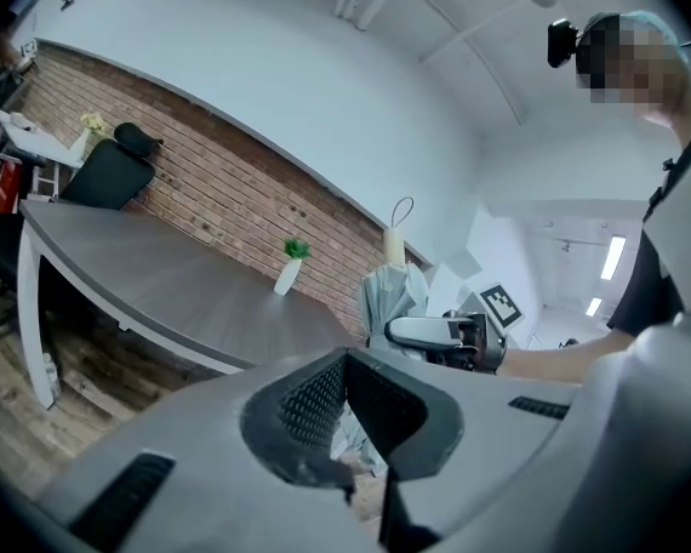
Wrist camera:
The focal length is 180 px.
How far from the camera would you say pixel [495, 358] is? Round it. 6 in.
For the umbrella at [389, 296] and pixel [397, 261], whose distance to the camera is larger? Pixel [397, 261].
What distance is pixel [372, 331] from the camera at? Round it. 8 in.
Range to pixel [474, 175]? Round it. 59 in.
